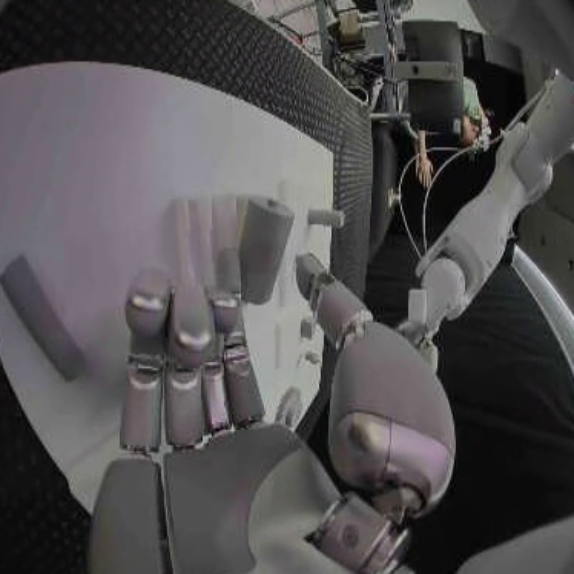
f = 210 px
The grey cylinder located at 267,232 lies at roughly 13.4 cm from the camera.
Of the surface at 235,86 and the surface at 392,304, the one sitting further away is the surface at 392,304.
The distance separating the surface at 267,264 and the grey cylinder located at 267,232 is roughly 1.9 cm.
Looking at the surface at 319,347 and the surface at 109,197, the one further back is the surface at 319,347.
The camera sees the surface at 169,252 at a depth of 11.2 cm.
